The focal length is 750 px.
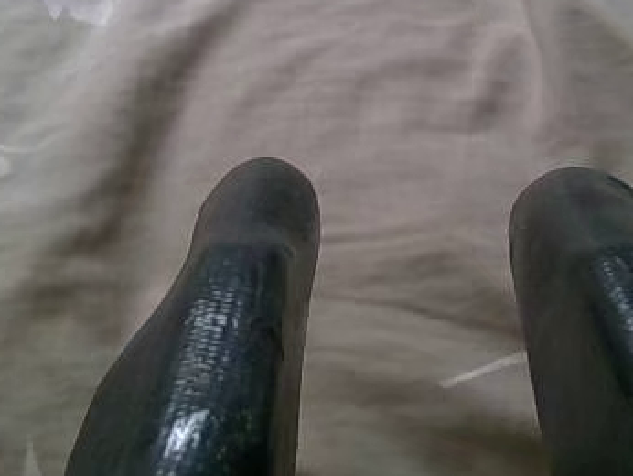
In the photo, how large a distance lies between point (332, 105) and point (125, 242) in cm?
8.5

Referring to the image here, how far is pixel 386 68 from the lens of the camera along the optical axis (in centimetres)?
26.8

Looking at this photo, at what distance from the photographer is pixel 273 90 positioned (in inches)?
10.39

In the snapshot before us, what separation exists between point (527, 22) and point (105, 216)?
0.564 feet

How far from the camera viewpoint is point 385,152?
252 millimetres

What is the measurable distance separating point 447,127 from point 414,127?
12 mm

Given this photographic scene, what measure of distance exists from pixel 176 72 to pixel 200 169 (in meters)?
0.043

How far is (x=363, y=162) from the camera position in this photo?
250 mm

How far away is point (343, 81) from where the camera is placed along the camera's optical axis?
0.265m

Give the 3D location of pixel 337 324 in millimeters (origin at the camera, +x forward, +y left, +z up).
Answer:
(226, -7, -26)

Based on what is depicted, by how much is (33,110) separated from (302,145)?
0.096 meters

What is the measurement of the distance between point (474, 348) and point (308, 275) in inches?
5.61

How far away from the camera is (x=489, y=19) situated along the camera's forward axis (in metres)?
0.278

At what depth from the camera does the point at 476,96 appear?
0.858 ft

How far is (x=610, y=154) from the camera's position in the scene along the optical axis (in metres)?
0.249

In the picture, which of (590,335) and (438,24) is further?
(438,24)

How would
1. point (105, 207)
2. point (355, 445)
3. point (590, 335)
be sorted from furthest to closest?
point (105, 207), point (355, 445), point (590, 335)

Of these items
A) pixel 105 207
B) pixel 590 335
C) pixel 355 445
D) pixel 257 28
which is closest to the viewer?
pixel 590 335

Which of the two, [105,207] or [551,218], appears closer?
[551,218]

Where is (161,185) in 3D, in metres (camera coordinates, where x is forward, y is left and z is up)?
(0.247, 0.051, 0.018)

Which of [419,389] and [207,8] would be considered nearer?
[419,389]

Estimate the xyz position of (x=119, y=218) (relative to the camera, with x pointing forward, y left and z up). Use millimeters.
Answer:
(241, 63, 7)

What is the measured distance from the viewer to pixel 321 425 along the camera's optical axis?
8.53 inches
